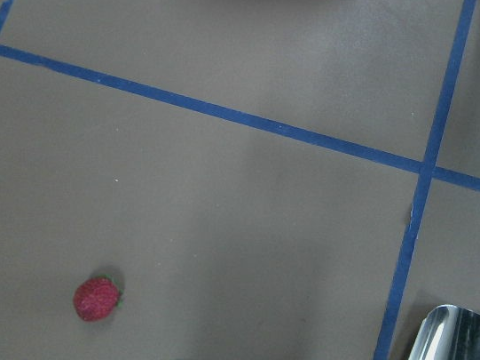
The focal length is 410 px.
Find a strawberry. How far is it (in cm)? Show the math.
Location: (95, 298)
Opposite edges: (81, 284), (110, 313)
Span in pixels = √((110 - 81)² + (313 - 284)²) = 41 px
Real span ≈ 3.1 cm
Depth = focal length × real span / span in pixels = 410 × 3.1 / 41 = 31.0 cm
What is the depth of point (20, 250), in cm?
33.5
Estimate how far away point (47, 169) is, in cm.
34.5
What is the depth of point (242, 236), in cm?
32.7
